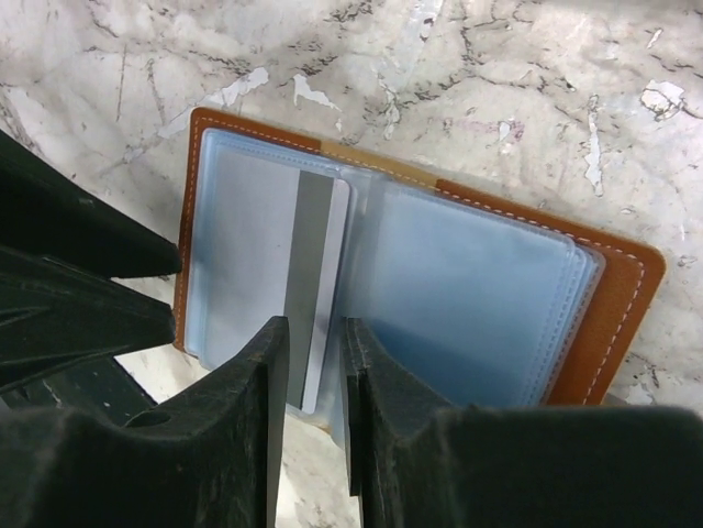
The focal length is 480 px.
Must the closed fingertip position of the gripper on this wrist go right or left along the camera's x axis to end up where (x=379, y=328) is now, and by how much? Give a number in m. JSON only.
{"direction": "right", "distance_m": 0.020}

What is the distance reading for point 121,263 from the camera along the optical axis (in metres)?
0.16

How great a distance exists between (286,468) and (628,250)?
0.16 meters

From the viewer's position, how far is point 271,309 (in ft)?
0.56

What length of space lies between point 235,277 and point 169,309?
0.03m

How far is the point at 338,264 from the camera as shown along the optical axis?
15.2 cm

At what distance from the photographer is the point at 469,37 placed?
127 mm

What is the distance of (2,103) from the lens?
10.13 inches

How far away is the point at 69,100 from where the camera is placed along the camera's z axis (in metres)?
0.23

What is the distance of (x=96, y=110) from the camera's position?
216 millimetres

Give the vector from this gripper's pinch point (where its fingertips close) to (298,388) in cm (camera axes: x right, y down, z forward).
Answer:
(-0.8, 2.6, 2.2)

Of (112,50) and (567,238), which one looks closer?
(567,238)

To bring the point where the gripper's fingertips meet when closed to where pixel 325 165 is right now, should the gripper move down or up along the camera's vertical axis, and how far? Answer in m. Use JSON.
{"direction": "up", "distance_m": 0.050}

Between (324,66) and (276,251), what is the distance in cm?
6.2

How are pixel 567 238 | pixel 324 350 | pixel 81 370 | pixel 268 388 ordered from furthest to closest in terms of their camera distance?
pixel 81 370 > pixel 324 350 > pixel 567 238 > pixel 268 388

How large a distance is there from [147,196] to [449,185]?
0.459ft

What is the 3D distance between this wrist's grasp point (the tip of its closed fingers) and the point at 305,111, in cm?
7.1

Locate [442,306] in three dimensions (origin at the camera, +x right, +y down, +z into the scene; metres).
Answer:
(0.025, 0.012, 0.133)

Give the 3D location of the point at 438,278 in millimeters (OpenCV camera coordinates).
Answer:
(24, 4, 132)

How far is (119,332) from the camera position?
143 millimetres

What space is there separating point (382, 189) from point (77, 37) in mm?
173

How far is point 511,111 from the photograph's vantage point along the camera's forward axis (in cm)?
12.6

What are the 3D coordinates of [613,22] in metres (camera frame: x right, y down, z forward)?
(0.060, -0.055, 0.111)

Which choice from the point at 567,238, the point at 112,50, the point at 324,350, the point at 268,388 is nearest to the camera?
the point at 268,388

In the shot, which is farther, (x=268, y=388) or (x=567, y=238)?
(x=567, y=238)

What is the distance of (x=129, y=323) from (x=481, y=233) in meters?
0.10

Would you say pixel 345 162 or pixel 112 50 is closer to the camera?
pixel 345 162
